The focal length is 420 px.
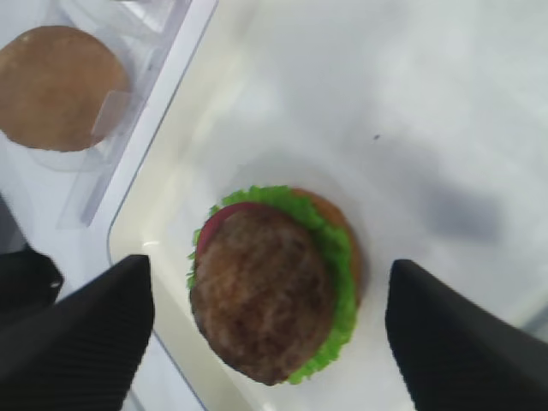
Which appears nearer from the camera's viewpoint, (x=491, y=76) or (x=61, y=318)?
(x=61, y=318)

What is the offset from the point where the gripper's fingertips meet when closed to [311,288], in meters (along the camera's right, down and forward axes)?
(0.018, 0.024, 0.089)

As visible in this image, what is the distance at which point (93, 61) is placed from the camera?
30.0cm

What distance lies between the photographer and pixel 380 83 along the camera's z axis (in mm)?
222

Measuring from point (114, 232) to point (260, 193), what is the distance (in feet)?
0.492

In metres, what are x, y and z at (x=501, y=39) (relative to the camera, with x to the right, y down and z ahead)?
(0.101, -0.069, 0.189)

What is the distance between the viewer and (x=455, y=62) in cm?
20.1

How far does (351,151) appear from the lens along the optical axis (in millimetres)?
234

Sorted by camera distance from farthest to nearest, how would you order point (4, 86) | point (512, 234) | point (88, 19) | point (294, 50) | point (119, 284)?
point (88, 19), point (4, 86), point (294, 50), point (512, 234), point (119, 284)

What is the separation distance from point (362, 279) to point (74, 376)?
18.1 centimetres

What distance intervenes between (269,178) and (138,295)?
6.57 inches

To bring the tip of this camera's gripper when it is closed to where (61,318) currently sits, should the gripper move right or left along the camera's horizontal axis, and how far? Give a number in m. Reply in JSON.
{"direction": "left", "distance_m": 0.041}

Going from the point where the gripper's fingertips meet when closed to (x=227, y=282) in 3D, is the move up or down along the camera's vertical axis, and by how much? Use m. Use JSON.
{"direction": "down", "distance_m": 0.022}

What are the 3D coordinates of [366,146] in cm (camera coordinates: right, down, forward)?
(4.9, -2.5, 22.9)

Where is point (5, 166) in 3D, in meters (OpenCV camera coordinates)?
(-0.315, -0.030, 0.491)

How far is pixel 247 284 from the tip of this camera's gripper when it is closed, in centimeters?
9.3

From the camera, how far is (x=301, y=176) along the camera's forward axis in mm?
253

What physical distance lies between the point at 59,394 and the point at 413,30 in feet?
0.690

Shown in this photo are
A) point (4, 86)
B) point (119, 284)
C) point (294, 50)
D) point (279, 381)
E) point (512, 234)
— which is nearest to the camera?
point (119, 284)

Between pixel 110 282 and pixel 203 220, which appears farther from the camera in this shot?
pixel 203 220

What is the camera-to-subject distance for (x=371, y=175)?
0.228m

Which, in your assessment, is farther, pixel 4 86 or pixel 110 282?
pixel 4 86

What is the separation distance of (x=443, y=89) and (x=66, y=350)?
193 mm

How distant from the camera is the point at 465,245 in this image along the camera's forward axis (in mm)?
203

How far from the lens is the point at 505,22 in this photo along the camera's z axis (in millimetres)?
188

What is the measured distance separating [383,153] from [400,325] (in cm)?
12.8

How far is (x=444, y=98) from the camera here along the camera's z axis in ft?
0.671
